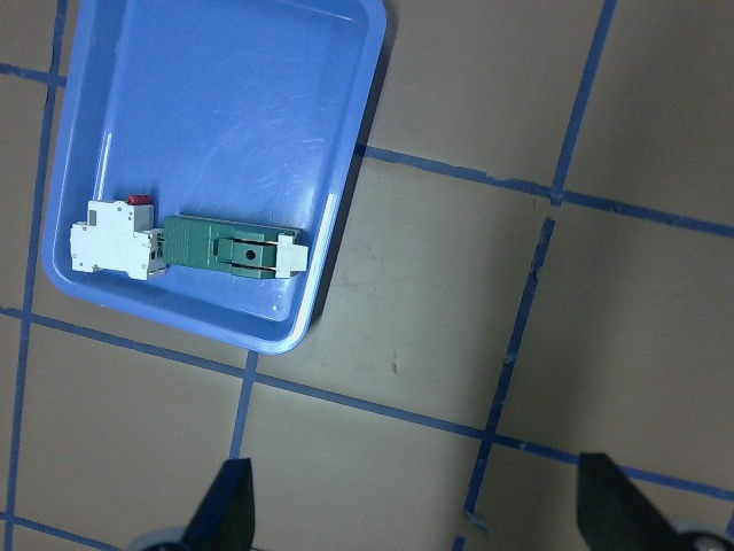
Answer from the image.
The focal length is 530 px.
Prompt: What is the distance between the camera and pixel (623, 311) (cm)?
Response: Around 47.3 cm

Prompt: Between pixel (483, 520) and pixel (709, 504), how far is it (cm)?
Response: Around 21.1 cm

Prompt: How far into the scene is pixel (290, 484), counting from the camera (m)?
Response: Around 0.545 m

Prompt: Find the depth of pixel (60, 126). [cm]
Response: Around 47.2 cm

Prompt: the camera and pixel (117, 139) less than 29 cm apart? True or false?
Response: False

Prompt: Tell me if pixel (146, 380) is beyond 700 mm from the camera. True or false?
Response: False

